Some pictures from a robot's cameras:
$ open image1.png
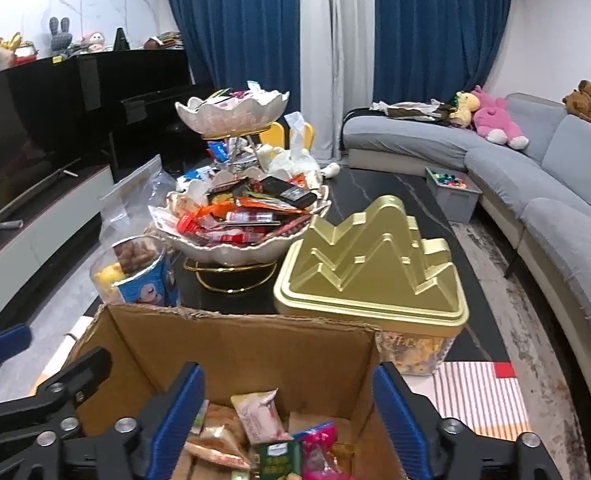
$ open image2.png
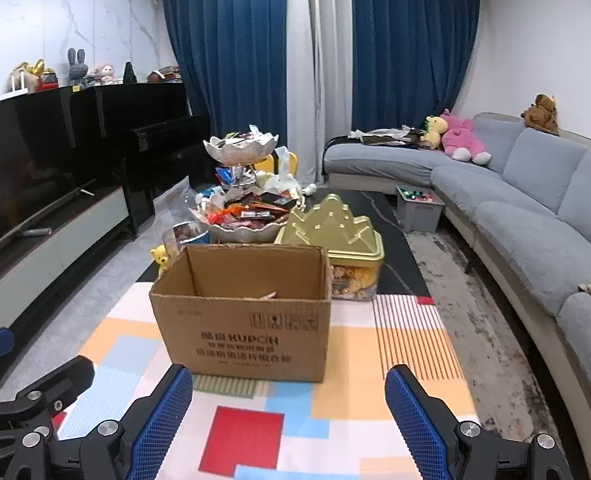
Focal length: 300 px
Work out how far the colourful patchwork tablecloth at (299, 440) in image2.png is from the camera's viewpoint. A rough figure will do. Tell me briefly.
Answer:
1 foot.
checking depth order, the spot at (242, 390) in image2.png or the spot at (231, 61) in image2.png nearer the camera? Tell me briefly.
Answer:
It's the spot at (242, 390) in image2.png.
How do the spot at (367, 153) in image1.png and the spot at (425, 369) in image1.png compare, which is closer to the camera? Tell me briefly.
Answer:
I'd say the spot at (425, 369) in image1.png.
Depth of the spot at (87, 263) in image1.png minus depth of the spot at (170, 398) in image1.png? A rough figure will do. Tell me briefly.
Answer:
My estimate is 4 feet.
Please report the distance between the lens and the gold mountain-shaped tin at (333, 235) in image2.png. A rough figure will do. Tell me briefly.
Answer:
Estimated at 2 feet.
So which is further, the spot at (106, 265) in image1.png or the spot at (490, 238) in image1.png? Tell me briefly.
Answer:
Farther: the spot at (490, 238) in image1.png
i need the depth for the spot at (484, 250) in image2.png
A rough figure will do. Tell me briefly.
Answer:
The camera is 4 feet from the spot at (484, 250) in image2.png.
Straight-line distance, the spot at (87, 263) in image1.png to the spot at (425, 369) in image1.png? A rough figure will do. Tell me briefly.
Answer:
Straight line: 5 feet.
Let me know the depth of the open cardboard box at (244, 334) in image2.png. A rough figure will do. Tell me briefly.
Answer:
Roughly 1 foot.
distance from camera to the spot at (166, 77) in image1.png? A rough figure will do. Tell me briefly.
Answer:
Depth: 7 feet.
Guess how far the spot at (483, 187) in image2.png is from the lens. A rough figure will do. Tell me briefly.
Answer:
Somewhere near 4 feet.
